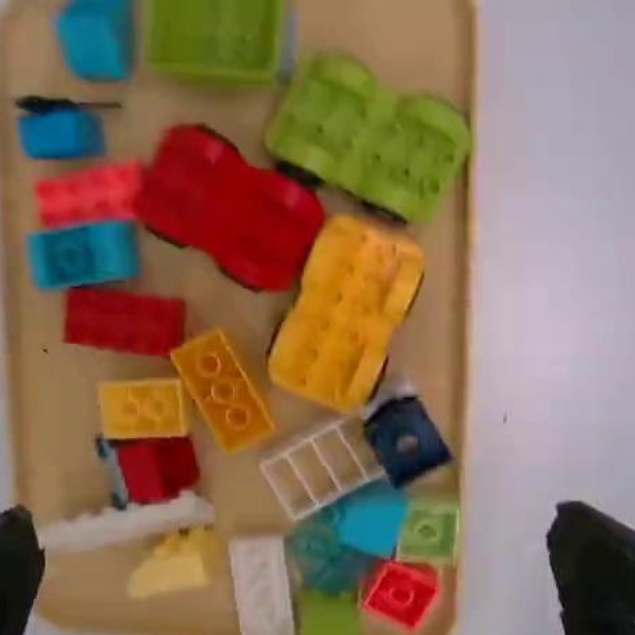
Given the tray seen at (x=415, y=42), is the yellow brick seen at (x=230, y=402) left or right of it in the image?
left
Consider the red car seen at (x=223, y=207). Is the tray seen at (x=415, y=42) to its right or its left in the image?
right
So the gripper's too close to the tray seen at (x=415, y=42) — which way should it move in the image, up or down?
down
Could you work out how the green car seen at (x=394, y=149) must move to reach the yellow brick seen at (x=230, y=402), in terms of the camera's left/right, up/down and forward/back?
left by 8.5 centimeters, down by 13.1 centimeters, forward by 2.9 centimeters
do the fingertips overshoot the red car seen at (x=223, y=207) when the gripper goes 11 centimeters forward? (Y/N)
N
